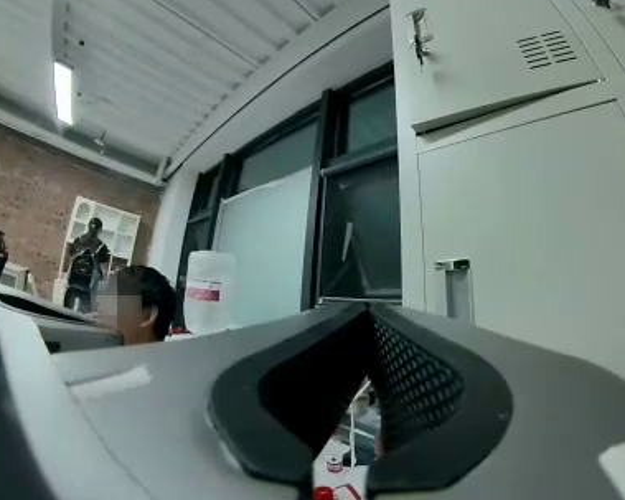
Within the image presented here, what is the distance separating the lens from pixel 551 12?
0.14m

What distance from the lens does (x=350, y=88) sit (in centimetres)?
153.5

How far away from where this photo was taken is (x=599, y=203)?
13.6 cm

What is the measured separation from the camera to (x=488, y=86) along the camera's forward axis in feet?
0.70

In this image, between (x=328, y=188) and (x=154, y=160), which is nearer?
(x=328, y=188)

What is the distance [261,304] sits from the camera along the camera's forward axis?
194.6cm

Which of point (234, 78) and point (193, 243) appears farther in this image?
point (193, 243)

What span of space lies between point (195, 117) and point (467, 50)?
3.20m

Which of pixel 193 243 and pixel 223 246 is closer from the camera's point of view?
pixel 223 246

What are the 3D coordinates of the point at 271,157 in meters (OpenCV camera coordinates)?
(-0.422, -0.866, 2.319)

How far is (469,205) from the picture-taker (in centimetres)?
24.0

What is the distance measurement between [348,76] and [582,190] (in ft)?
5.77

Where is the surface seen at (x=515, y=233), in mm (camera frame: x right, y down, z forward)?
(203, -7, 201)

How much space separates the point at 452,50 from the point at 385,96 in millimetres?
1403

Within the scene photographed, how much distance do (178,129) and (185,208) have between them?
108.1 cm

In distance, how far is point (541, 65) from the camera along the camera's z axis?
0.534 ft

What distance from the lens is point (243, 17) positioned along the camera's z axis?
52.71 inches

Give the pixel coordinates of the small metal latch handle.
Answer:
[418,35]
